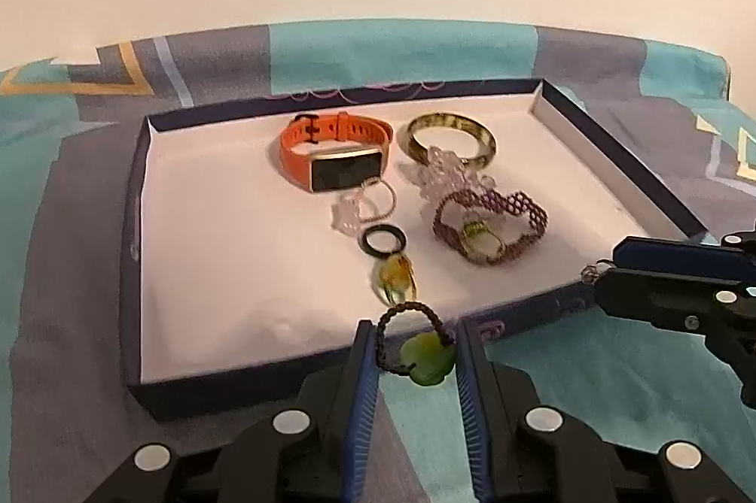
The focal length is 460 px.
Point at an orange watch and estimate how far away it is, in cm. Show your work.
Pixel: (315, 170)
Edge pixels: (280, 154), (389, 148)
Apparent size = sqrt((389 - 280)**2 + (154 - 148)**2) = 109 px
Real size ~ 6.2 cm
Distance = focal length * real size / apparent size = 460 * 6.2 / 109 = 26.2 cm
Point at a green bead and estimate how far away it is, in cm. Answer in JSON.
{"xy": [432, 360], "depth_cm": 11.8}
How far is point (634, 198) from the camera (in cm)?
28.3
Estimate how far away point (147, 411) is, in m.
0.148
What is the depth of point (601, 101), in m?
0.397
